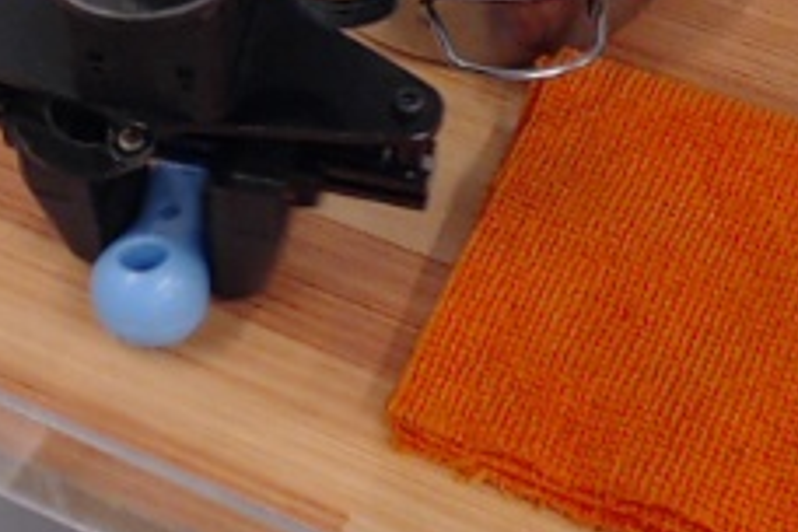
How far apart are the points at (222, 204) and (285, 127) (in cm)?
2.6
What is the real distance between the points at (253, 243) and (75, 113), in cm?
4.2
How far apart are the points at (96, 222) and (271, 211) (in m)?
0.043
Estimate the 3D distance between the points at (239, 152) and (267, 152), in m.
0.005
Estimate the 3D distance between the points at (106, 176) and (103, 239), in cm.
1.5
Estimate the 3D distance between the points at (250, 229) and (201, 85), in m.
0.044
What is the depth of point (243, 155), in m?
0.392
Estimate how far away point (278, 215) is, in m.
0.396
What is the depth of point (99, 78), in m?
0.375
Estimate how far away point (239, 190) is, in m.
0.390
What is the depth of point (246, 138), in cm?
39.1
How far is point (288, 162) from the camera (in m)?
0.390
